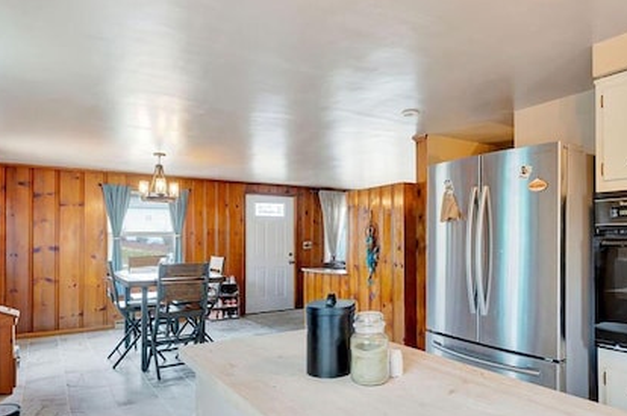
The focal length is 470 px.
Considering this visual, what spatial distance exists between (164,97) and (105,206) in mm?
4153

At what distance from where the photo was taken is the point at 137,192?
7040mm

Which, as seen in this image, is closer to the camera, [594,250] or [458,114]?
[594,250]

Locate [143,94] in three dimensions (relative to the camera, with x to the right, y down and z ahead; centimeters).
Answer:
(-111, -73, 319)

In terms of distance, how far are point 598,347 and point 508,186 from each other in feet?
3.18

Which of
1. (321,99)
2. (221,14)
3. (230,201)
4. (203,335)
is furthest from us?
(230,201)

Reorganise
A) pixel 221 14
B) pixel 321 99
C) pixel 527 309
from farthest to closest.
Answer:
pixel 321 99 → pixel 527 309 → pixel 221 14

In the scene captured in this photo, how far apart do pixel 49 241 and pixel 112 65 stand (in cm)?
473

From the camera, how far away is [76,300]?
6.62 m

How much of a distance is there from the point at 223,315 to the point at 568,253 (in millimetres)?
6068

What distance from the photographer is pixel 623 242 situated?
210 cm

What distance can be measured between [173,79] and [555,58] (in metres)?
2.14

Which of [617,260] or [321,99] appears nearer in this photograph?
[617,260]

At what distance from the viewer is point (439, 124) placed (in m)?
3.73

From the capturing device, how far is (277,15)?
205 cm

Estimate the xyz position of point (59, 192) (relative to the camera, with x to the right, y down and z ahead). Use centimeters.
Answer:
(-344, -18, 663)

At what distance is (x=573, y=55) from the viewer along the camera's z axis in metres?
2.35

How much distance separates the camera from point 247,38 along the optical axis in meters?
2.29

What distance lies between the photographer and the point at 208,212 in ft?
25.2

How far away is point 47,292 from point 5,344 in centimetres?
277

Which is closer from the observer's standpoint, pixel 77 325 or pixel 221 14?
pixel 221 14

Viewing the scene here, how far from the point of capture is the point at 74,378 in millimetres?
4399

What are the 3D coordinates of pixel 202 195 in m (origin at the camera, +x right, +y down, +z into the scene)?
(-1.77, -0.17, 7.64)
